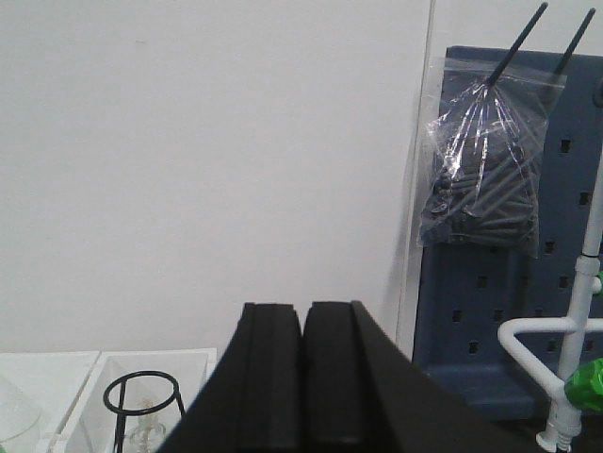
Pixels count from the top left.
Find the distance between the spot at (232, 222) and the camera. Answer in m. 0.700 meters
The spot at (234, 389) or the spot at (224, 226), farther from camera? the spot at (224, 226)
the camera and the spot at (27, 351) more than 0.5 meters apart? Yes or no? yes
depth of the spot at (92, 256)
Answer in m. 0.683 meters
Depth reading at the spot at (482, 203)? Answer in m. 0.647 meters
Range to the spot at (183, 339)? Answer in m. 0.729 meters
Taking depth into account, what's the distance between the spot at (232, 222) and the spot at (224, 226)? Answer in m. 0.013 meters
